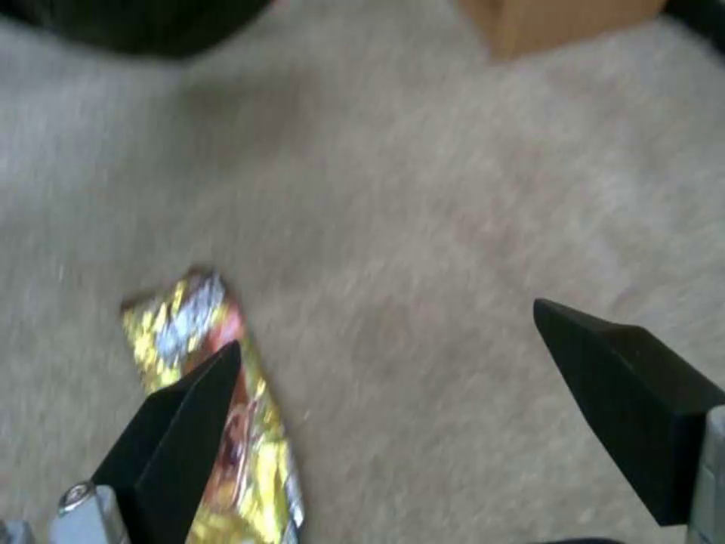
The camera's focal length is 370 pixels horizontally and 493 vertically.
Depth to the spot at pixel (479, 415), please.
Around 26.3 cm.
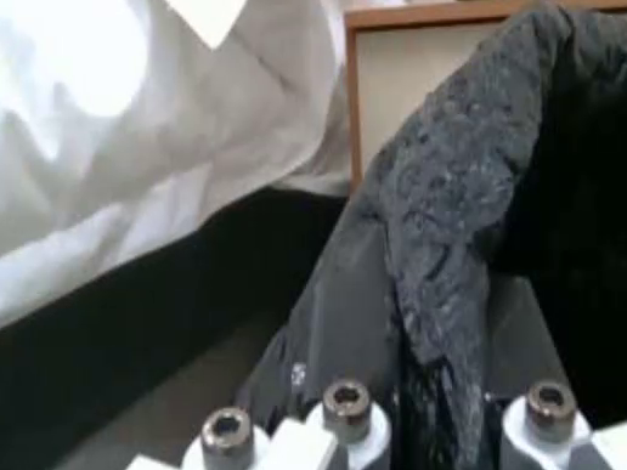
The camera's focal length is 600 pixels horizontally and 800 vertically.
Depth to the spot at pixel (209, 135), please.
Around 50.4 cm.
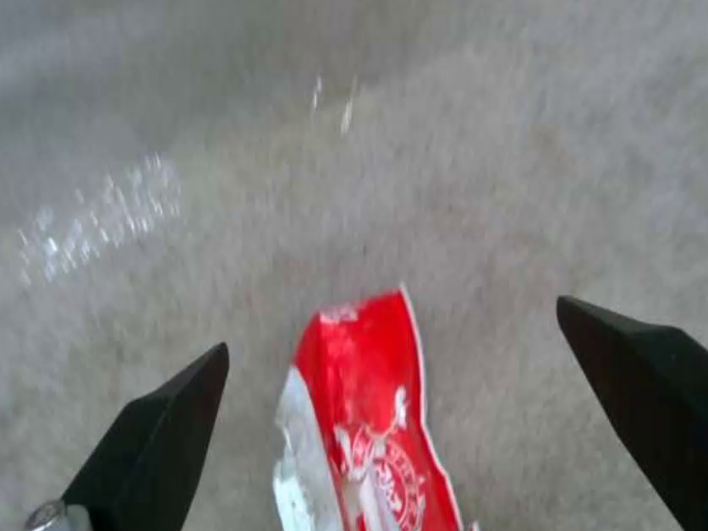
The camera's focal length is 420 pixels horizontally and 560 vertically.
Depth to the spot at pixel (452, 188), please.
Around 26.0 cm.
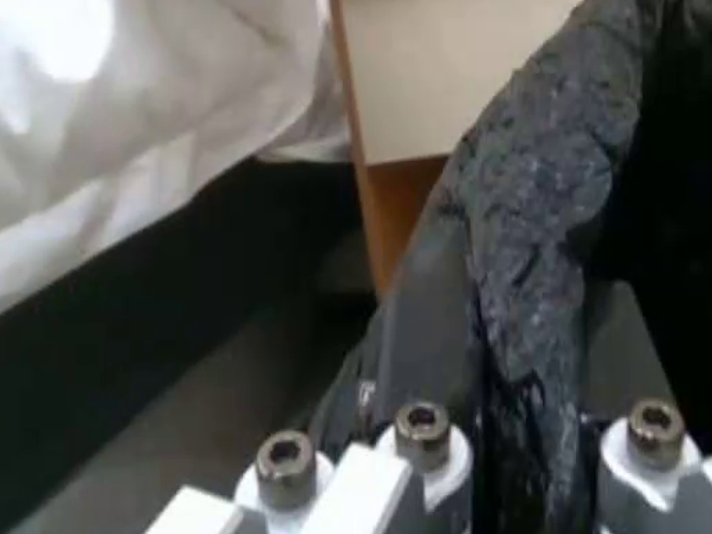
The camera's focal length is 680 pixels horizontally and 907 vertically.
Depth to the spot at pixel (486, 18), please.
Around 60.8 cm.
